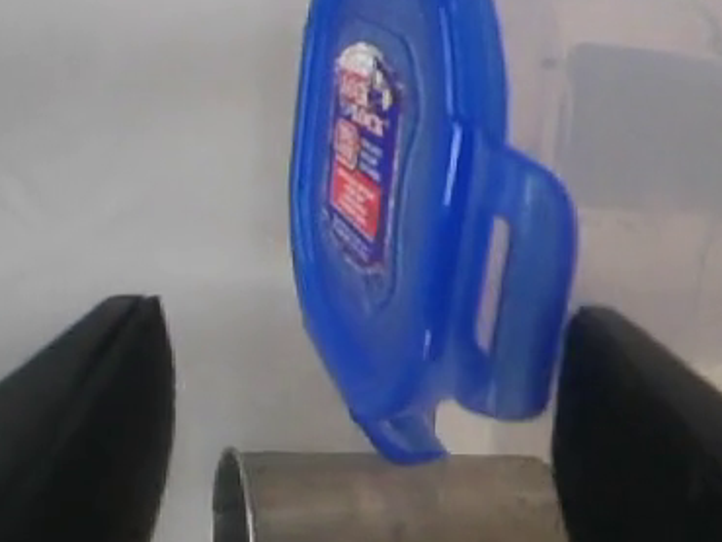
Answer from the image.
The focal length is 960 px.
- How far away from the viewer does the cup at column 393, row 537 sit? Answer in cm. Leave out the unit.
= 43.0
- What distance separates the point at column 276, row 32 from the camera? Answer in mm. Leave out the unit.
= 502
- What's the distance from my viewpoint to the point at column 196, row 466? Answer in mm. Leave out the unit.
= 551
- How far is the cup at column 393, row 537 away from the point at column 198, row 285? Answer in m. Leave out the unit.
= 0.177
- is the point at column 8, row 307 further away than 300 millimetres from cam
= Yes
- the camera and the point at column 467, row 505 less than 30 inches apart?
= Yes
